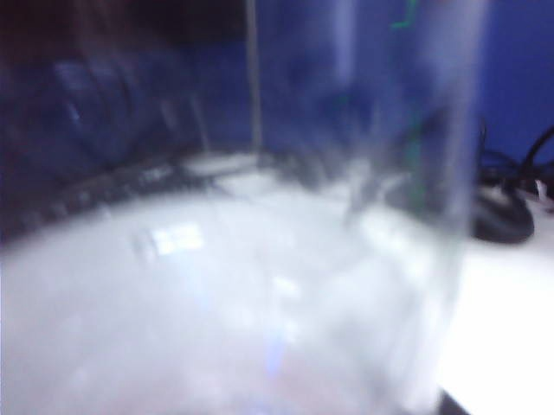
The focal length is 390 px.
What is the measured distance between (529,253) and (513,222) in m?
0.02

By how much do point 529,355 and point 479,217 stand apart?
11.3cm

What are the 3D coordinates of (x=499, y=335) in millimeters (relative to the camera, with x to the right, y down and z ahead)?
(114, 68, 210)

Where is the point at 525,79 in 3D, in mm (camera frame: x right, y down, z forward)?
(252, -135, 413)

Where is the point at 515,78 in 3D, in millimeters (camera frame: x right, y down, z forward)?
(245, -139, 419)

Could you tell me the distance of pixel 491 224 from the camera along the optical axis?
28.2cm

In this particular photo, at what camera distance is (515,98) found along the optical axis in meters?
0.42

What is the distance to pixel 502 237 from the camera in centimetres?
28.4

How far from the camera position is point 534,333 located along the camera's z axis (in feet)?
0.69

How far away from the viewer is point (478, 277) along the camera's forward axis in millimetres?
255

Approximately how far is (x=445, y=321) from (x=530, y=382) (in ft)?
0.16

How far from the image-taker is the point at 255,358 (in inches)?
8.23

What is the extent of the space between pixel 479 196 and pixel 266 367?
0.20m

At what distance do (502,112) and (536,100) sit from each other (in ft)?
0.11

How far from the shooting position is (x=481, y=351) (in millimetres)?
201

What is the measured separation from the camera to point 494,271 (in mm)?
260

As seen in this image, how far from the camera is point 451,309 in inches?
9.03

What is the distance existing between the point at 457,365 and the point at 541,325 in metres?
0.06
